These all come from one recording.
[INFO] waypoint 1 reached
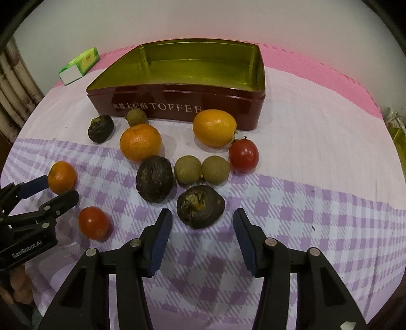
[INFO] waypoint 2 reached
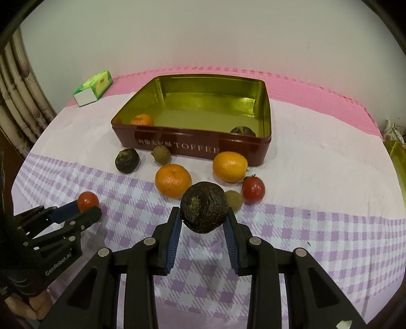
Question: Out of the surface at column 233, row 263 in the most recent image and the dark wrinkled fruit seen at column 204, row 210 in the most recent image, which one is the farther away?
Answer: dark wrinkled fruit seen at column 204, row 210 in the most recent image

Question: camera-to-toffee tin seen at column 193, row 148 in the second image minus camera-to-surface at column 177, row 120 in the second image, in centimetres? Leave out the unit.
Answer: -6.7

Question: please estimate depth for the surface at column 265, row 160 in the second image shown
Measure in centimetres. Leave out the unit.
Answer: 20.4

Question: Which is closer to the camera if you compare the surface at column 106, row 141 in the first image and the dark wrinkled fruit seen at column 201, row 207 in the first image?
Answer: dark wrinkled fruit seen at column 201, row 207 in the first image

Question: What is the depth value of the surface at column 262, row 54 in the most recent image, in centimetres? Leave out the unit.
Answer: 32.5

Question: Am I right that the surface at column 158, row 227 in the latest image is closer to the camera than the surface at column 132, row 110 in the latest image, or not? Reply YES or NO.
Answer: YES.

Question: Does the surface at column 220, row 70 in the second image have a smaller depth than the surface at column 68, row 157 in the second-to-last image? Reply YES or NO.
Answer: NO.

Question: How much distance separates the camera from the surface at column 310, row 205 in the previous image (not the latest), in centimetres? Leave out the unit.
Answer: 12.2

